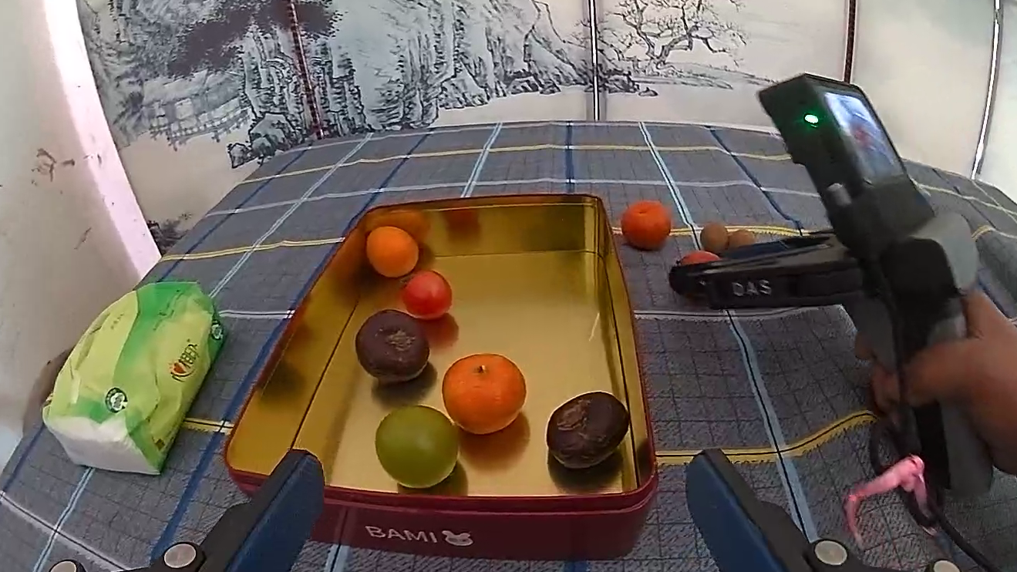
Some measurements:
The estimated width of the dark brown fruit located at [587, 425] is 38 millimetres.
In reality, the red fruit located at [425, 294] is 32 millimetres wide.
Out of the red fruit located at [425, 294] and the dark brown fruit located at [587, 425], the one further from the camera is the red fruit.
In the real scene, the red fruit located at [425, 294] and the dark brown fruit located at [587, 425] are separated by 145 millimetres, point to point.
